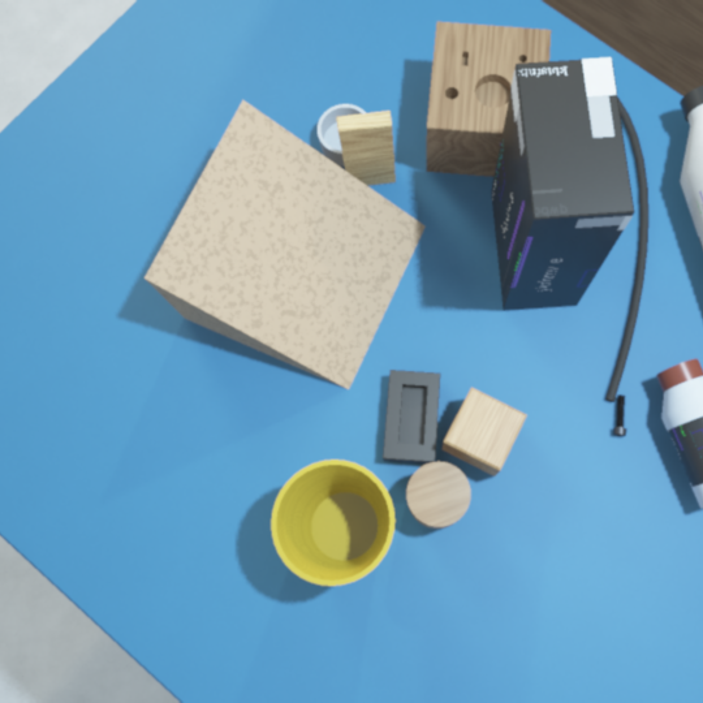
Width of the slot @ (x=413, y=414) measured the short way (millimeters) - 18 mm
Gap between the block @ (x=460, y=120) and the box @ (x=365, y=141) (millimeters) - 24 mm
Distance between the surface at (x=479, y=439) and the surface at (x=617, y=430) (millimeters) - 105 mm
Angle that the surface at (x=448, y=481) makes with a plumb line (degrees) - 90°
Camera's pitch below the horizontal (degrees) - 75°
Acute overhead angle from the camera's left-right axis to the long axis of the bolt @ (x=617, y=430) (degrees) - 83°
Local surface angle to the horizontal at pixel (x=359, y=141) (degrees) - 90°
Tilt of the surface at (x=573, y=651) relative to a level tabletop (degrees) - 0°
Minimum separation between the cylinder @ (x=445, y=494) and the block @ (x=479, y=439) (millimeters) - 11 mm
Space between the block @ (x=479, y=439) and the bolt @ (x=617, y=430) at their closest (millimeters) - 65 mm
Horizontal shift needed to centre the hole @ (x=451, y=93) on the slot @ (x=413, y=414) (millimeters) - 221 mm
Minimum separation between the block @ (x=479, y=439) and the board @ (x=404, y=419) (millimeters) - 5 mm
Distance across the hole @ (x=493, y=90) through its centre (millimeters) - 27 mm
